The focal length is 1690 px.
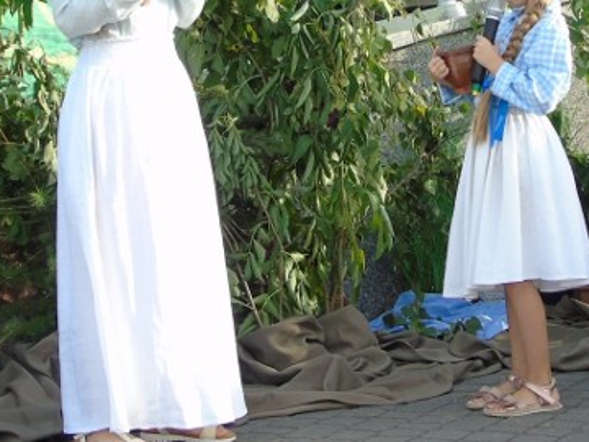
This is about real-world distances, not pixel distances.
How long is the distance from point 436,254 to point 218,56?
1.59m

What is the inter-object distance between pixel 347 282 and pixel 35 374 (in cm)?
150

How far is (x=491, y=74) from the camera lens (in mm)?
5737

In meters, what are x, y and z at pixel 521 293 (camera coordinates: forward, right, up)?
(5.74, 0.77, -0.25)

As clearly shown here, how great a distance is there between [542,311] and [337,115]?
1263mm

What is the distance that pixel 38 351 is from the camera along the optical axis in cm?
614

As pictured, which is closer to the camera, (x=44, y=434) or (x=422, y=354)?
(x=44, y=434)

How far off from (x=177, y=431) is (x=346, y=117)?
1447 mm

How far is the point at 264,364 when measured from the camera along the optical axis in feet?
20.7

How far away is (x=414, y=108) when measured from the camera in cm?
703

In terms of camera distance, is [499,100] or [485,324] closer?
[499,100]

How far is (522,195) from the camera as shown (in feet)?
18.9

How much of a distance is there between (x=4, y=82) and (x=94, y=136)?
106 cm

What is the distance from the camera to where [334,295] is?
6912 mm

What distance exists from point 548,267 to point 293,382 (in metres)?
1.09

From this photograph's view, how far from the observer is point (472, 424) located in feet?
18.6

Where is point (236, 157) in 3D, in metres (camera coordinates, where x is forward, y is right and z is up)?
(6.38, -0.22, 0.24)

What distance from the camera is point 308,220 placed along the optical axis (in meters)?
6.61

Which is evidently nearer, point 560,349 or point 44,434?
point 44,434

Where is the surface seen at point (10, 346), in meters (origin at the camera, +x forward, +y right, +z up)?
(6.26, -1.03, -0.45)

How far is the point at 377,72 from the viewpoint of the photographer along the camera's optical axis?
21.4ft
